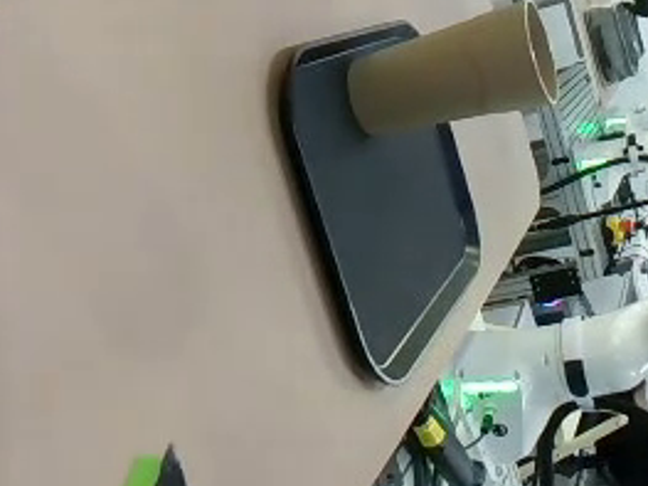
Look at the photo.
**Question:** Is point (99, 304) less than 40 inches from the camera? Write 1 for yes and 0 for no.
**Answer:** 1

**Question:** Is point (316, 117) less than 70 inches from the camera? Write 1 for yes and 0 for no.
**Answer:** 1

**Question:** Is point (262, 418) less than 10 inches from the camera? Write 1 for yes and 0 for no.
**Answer:** 0

**Question:** Is point (240, 361) less than 30 inches from the camera? Write 1 for yes and 0 for no.
**Answer:** 1

**Question:** Is point (422, 65) less than 12 inches from the camera? Write 1 for yes and 0 for no.
**Answer:** 0

